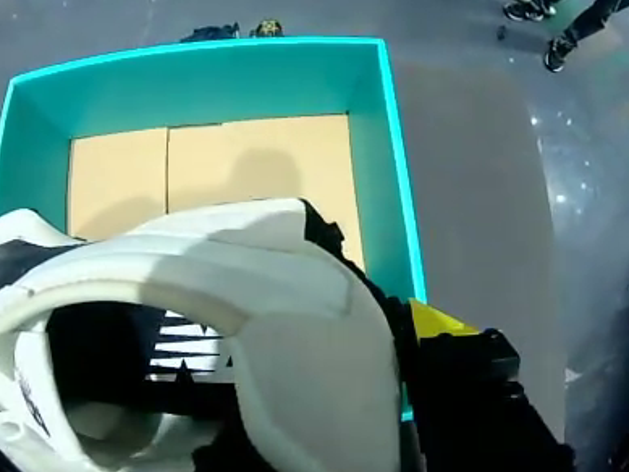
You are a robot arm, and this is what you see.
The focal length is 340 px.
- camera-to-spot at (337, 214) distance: 369 millimeters.
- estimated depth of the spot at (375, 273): 329 millimeters.
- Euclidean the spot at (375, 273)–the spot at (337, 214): 81 millimeters.
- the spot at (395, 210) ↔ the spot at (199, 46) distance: 203 millimeters.
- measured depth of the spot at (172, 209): 354 millimeters.
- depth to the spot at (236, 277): 77 millimeters.
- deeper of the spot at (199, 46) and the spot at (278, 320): The spot at (199, 46).
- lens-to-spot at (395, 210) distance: 253 millimeters.
